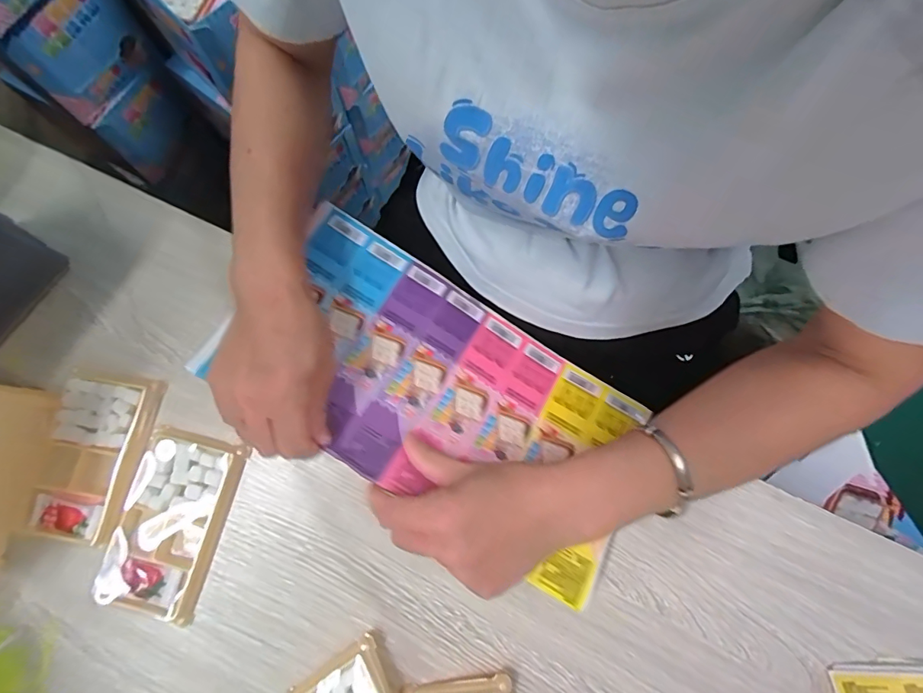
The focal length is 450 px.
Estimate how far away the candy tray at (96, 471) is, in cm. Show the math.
Edges: (118, 375), (69, 540)
True size ≈ 13.9 cm
Size in the image = √((118 - 69)² + (540 - 375)²) = 172 px
Distance from the camera = focal length · true size / size in the image = 450 · 13.9 / 172 = 36.4 cm
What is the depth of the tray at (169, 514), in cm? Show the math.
Edges: (200, 434), (140, 611)
True size ≈ 14.8 cm
Size in the image = √((200 - 140)² + (611 - 434)²) = 187 px
Distance from the camera = focal length · true size / size in the image = 450 · 14.8 / 187 = 35.6 cm
